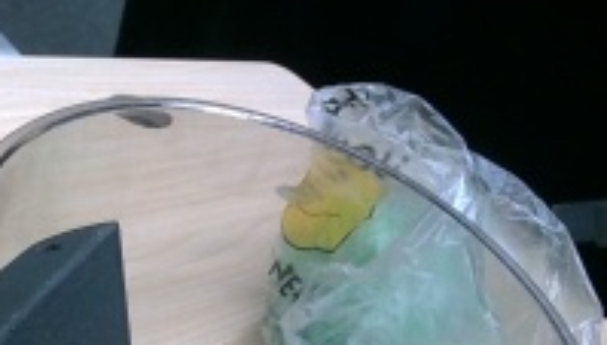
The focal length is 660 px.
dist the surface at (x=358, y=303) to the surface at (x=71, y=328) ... 16.8 centimetres.
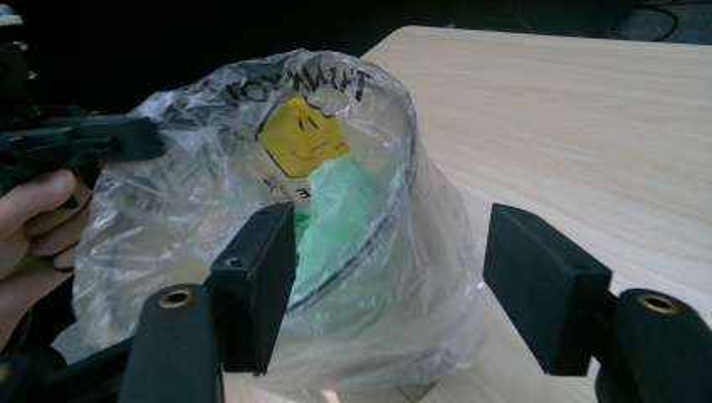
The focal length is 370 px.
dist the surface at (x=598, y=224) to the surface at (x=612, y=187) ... 3.8 centimetres.
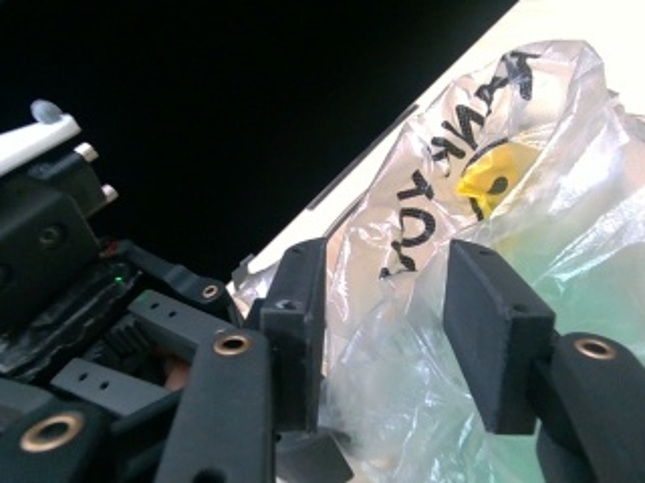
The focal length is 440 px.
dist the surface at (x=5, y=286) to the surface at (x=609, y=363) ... 16.7 centimetres.
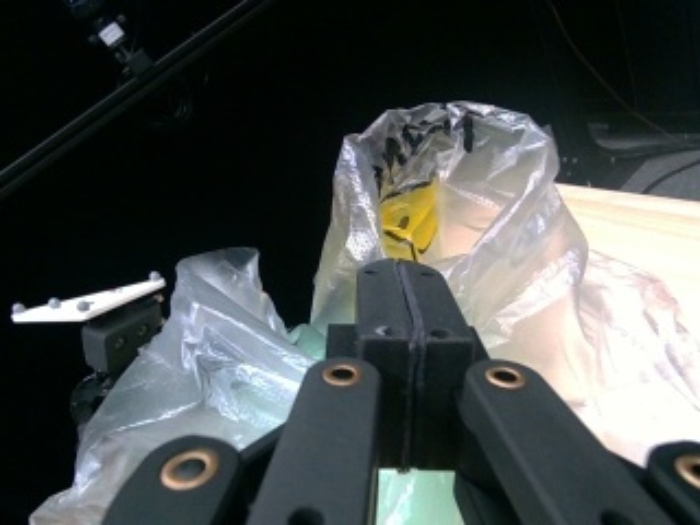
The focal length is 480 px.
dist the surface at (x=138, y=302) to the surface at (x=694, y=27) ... 152.4 centimetres.
